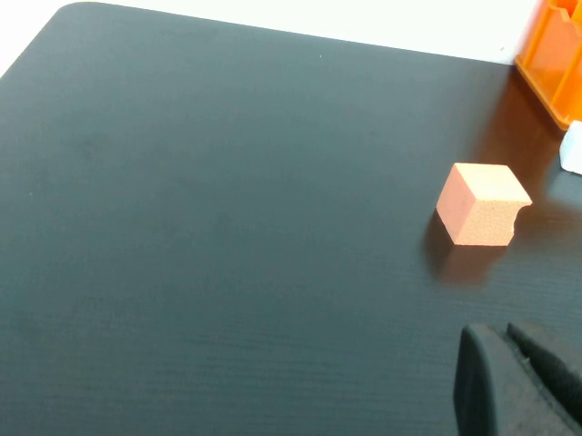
How much larger is the depth of the point at [15, 51] than that of the point at [70, 224]?
(a) 24.3 cm (b) 42.2 cm
Answer: a
How much larger is the depth of the point at [230, 227] than that of the point at [521, 418]?
(a) 24.7 cm (b) 44.7 cm
Answer: a
How much larger is the depth of the point at [479, 249] than that of the point at [115, 383]?
(a) 17.8 cm (b) 10.5 cm
Answer: b
What's the distance from my viewpoint to the point at [538, 171]?
(a) 84.5 cm (b) 59.8 cm (c) 30.0 cm (d) 42.4 cm
Answer: d
